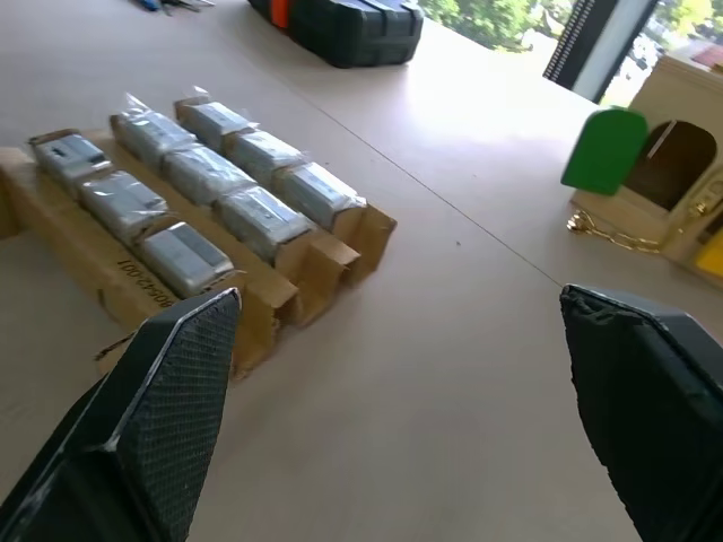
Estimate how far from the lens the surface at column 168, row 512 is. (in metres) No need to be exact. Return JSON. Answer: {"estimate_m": 0.06}
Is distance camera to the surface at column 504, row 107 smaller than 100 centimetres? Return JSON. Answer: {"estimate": true}
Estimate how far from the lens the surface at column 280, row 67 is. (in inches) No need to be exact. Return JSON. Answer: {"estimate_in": 20}
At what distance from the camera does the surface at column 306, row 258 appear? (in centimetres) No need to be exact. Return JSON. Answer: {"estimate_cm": 24}
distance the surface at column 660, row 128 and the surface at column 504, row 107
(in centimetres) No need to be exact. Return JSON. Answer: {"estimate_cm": 22}
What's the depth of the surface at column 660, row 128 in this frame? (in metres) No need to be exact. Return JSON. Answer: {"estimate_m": 0.34}
